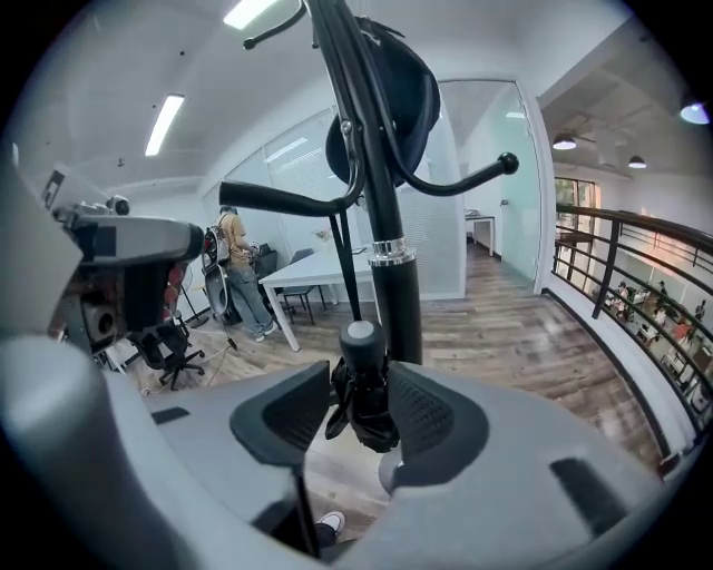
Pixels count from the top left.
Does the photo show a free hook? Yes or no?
yes

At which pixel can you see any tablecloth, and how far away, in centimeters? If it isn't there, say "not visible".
not visible

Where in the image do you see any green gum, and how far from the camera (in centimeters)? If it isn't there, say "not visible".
not visible

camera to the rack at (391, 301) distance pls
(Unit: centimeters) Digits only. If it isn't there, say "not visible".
18

